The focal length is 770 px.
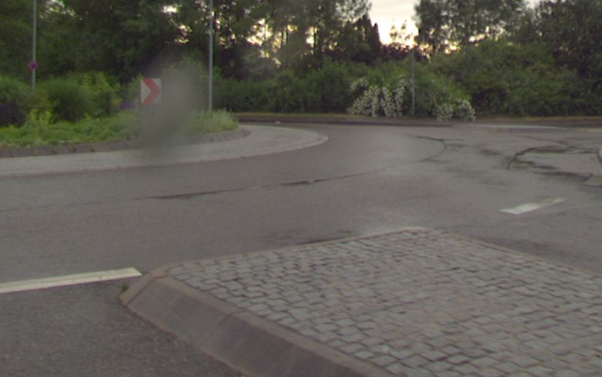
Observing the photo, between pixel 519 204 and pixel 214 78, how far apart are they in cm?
3036

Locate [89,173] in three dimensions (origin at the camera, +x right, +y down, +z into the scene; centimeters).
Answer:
(-314, -25, 1219)

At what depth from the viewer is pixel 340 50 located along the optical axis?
42.7 m

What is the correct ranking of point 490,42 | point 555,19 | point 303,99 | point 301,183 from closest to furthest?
point 301,183 → point 303,99 → point 555,19 → point 490,42

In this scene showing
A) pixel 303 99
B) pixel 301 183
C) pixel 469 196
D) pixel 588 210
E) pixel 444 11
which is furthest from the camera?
pixel 444 11

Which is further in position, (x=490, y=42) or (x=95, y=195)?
(x=490, y=42)

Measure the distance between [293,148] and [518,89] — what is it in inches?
986

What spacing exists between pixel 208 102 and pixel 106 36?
29.3 feet

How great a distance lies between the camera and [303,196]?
10178 mm

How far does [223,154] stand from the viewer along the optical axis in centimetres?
1501

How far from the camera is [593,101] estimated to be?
3951 cm

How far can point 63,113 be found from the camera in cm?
1805

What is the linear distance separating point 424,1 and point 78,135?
37.9 metres

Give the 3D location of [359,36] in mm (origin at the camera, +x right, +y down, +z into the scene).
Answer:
(3245, -8220, 42551)

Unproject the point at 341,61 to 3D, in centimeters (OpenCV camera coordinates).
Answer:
(234, -701, 4402)

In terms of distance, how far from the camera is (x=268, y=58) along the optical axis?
40198 millimetres

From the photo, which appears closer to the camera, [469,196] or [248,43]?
[469,196]

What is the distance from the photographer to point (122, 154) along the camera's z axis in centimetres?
1460

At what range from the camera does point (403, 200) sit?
980 cm

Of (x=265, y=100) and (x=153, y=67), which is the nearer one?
(x=265, y=100)

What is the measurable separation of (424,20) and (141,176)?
41.3 metres

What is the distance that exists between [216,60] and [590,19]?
810 inches

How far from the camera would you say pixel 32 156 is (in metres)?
13.7
